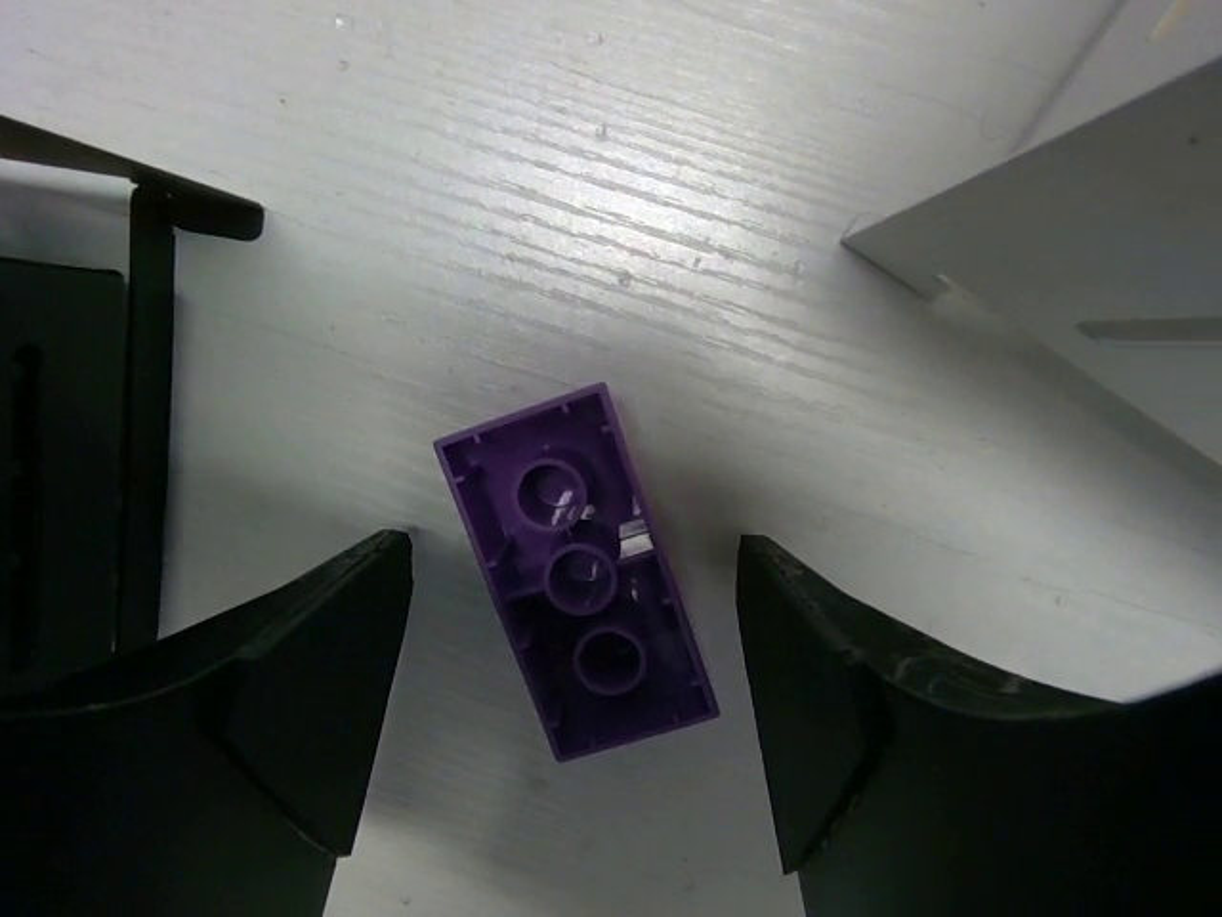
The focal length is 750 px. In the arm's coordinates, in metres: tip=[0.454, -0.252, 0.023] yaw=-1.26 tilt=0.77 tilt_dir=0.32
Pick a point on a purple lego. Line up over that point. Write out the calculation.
Purple lego: pixel (548, 497)
Going straight down, the gripper lands at: (569, 550)
Offset right in the image ≈ -0.003 m
Offset up in the image ≈ 0.013 m
Image right, in the arm's axes = (cos(yaw), sin(yaw)) = (cos(-1.26), sin(-1.26)) = (0.306, -0.952)
Image up, in the arm's axes = (-sin(yaw), cos(yaw)) = (0.952, 0.306)
Move = offset right * image right + offset up * image up = -0.003 * (0.306, -0.952) + 0.013 * (0.952, 0.306) = (0.011, 0.007) m
Target = tip + move = (0.454, -0.252) + (0.011, 0.007) = (0.465, -0.245) m
Distance to move = sqrt(0.011^2 + 0.007^2) = 0.013 m
Already lined up (within 0.02 m)? 0.013 < 0.02, so yes
